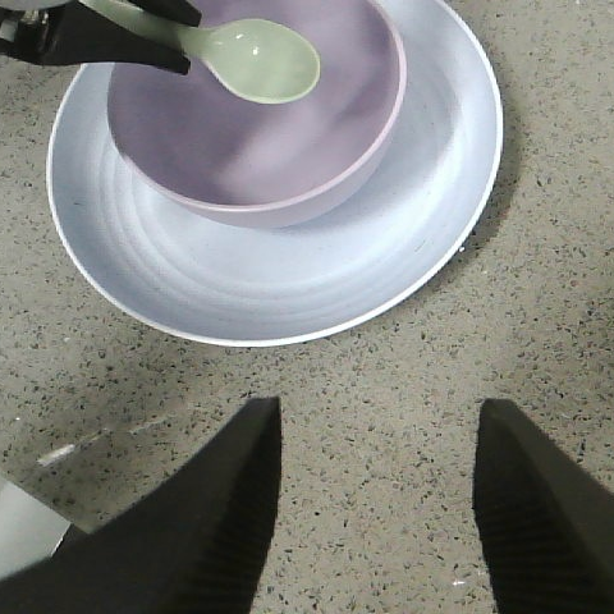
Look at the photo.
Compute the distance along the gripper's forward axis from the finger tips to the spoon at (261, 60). 0.205 metres
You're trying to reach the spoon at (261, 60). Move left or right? Left
